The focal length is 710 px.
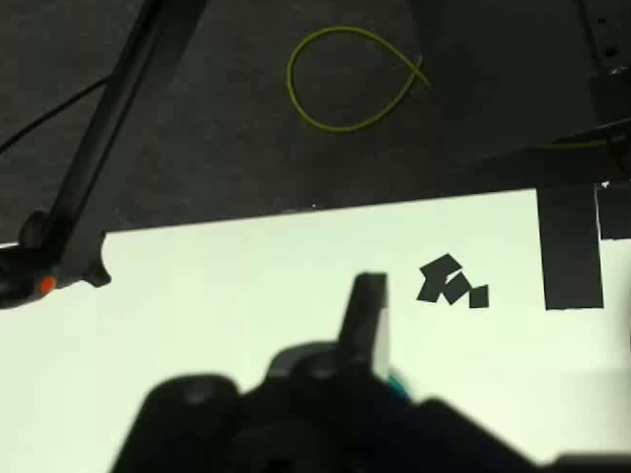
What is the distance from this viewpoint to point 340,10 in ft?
5.315

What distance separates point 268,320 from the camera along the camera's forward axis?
708mm

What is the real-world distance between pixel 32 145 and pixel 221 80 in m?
0.532

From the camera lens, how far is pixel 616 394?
59.4 centimetres

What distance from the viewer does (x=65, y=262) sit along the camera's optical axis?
1.392 ft

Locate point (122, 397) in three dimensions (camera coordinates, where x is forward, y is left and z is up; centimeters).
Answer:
(77.3, 19.1, -16.3)

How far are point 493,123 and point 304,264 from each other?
225mm

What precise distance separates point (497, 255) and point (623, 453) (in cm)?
20.6

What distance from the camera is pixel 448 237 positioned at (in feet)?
2.110

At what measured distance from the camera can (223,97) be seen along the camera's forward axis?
1741 mm

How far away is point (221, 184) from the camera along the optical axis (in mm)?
1761

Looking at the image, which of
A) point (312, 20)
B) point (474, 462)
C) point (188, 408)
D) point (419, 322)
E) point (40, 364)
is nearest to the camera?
point (474, 462)

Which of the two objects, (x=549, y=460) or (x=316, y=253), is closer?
(x=549, y=460)

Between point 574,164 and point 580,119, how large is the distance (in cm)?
90.7

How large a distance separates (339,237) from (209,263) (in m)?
0.137

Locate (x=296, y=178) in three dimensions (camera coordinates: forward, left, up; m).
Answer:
(1.691, 0.042, 0.138)

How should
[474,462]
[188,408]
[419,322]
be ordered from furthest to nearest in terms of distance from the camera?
[419,322], [188,408], [474,462]

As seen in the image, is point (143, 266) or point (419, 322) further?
point (143, 266)

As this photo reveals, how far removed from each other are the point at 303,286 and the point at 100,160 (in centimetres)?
31.6

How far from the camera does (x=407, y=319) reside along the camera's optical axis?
0.660 metres

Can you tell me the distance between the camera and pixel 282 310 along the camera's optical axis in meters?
0.703

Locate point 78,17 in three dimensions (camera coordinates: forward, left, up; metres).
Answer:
(1.864, 0.576, 0.545)

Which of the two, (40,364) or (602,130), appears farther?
(40,364)
